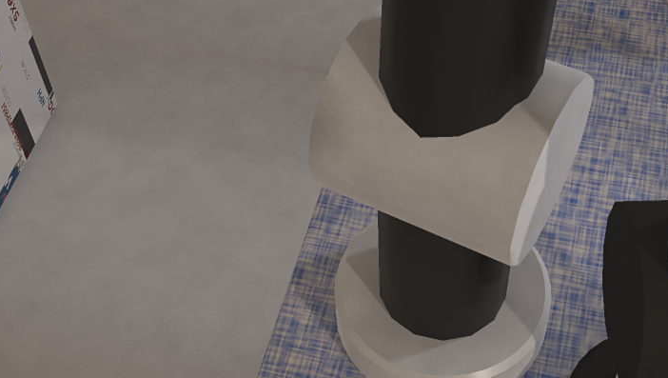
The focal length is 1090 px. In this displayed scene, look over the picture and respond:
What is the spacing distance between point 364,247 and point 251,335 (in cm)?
87.1

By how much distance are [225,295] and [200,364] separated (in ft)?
0.373

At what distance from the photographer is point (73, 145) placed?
1.751m

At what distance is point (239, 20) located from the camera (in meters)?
1.907

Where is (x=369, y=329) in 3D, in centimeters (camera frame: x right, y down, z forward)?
(2.1, 8.3, 64.2)

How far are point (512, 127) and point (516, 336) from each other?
18.8 cm

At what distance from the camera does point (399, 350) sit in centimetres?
63.3

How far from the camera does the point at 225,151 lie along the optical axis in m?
1.727

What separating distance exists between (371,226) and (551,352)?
13.5 centimetres

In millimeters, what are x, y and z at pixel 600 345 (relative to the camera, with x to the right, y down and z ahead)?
(155, 91, 631)

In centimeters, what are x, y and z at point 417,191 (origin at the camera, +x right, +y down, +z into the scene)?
(3.9, 0.1, 51.2)

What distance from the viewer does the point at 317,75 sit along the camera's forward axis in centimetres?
181.8

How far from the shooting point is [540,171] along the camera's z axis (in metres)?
0.499

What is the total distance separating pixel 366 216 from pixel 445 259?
172 millimetres

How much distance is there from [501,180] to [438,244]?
8.0 centimetres

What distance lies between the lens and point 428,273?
1.914ft

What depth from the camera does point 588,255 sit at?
708 millimetres

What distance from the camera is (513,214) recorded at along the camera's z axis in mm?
490
